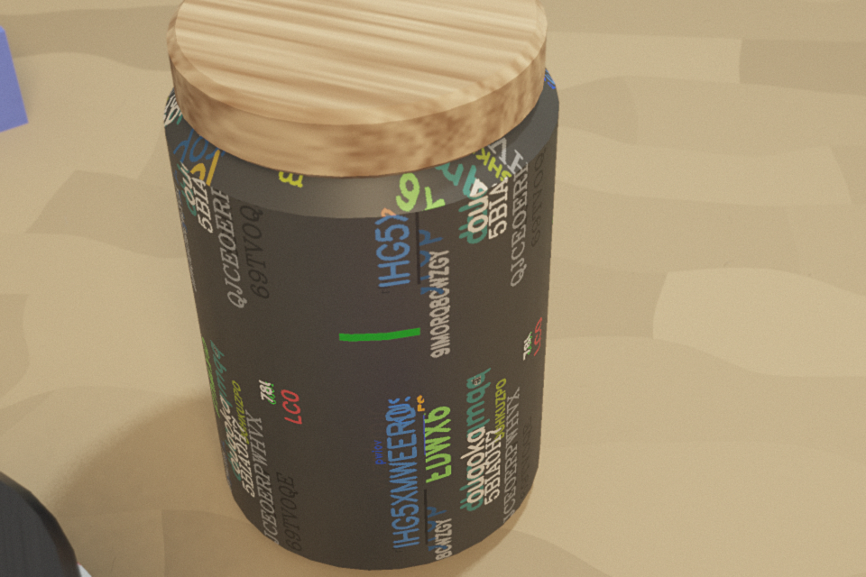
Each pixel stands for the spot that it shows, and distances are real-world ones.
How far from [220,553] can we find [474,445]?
2.90 inches

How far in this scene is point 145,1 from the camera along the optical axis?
1.749 ft

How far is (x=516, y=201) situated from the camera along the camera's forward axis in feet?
0.82

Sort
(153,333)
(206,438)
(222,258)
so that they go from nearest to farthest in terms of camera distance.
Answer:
1. (222,258)
2. (206,438)
3. (153,333)

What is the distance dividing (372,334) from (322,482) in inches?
1.85

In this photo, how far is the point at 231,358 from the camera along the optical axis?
0.27m

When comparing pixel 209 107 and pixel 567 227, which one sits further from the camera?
pixel 567 227

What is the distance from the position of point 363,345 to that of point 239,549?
8.5cm

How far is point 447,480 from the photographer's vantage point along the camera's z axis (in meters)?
0.28

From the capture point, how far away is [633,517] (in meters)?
0.32

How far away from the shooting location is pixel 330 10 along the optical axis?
0.25 meters

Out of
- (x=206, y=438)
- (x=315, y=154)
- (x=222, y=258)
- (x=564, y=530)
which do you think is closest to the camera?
(x=315, y=154)

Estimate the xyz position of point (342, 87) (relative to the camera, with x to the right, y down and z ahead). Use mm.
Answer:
(-16, -36, 231)

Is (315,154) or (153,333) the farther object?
(153,333)

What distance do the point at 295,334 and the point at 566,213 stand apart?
0.18m

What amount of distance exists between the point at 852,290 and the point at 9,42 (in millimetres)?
333

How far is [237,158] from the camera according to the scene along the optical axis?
241 mm

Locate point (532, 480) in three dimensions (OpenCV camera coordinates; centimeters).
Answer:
(2.5, 4.8, 31.8)

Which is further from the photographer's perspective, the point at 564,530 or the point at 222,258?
the point at 564,530

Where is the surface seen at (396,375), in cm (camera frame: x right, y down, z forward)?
(-0.7, 1.8, 26.0)

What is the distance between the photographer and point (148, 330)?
37.5cm

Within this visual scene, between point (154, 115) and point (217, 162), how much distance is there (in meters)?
0.23

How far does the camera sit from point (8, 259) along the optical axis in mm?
402
